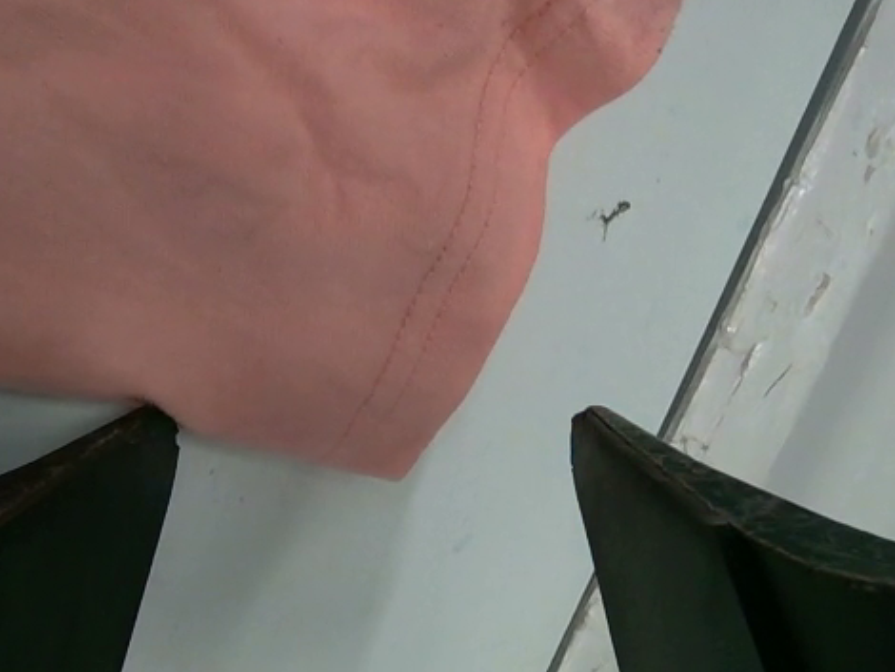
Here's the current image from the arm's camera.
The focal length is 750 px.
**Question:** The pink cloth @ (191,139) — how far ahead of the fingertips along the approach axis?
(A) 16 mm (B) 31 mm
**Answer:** B

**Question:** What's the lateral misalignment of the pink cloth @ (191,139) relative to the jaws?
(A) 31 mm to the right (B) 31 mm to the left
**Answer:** B

